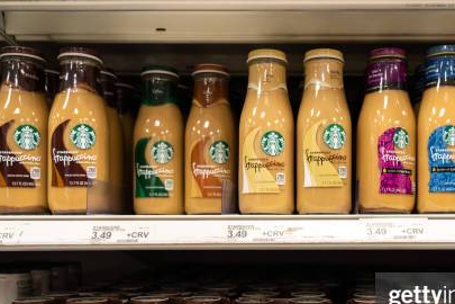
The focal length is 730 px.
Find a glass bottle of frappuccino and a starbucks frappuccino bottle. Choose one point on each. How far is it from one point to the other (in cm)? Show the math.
Glass bottle of frappuccino: pixel (19, 134), depth ≈ 84.7 cm
Starbucks frappuccino bottle: pixel (445, 135), depth ≈ 83.1 cm
Offset across the image ≈ 49.0 cm
Depth offset = 84.7 - 83.1 = 1.6 cm
Distance = √(offset across the image² + depth offset²) = √(49.0² + 1.6²) = 49.0 cm
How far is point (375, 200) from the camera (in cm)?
83.5
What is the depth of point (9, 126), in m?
0.848
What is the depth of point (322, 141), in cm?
83.6
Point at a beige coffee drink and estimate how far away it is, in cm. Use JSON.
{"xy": [79, 139], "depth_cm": 84.1}
